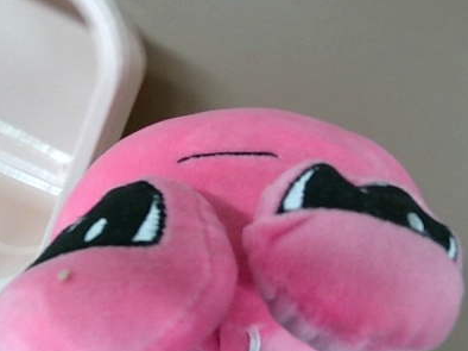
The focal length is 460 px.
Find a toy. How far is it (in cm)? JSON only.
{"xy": [197, 245], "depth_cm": 13.3}
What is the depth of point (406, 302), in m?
0.123
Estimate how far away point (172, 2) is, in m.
0.395
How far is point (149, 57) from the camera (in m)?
0.410
